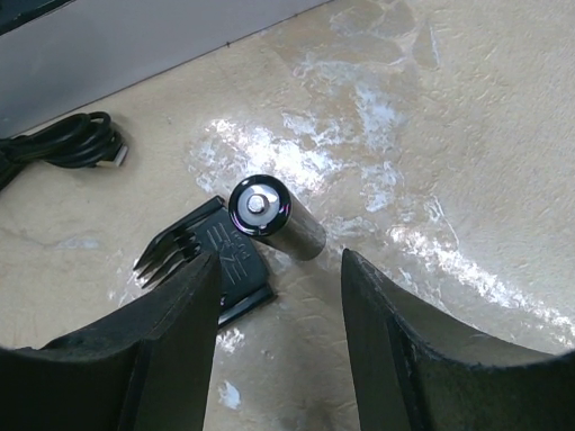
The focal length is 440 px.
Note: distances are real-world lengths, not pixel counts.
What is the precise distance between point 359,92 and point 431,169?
0.046 m

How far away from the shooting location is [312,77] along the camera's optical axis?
19.9 cm

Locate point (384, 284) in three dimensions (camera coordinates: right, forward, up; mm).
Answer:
(24, 110, -17)

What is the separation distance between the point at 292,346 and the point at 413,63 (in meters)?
0.130

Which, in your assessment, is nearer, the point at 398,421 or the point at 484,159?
the point at 398,421

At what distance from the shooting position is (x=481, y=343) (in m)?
0.071

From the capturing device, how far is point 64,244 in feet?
0.692

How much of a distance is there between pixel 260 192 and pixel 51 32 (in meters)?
0.120

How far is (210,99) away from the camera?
0.208m

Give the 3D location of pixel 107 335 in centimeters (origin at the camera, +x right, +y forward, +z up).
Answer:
(-3.2, 7.7, -2.1)

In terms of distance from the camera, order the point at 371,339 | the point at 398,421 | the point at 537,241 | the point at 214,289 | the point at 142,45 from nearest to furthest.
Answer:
the point at 398,421 → the point at 371,339 → the point at 214,289 → the point at 537,241 → the point at 142,45

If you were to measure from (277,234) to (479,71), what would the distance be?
0.120 m

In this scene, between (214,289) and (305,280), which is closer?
(214,289)

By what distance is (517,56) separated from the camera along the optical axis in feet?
0.592

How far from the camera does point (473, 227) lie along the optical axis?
0.172 meters

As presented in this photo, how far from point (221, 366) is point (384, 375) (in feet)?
0.365

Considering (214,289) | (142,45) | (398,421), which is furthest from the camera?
(142,45)

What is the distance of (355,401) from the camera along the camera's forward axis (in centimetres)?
16.9

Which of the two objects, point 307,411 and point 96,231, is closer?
point 307,411

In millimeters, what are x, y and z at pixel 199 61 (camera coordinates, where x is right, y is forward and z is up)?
(-43, 214, 75)

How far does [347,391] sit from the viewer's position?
17.1 centimetres

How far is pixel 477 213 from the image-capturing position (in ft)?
0.565

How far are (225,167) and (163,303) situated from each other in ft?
0.367
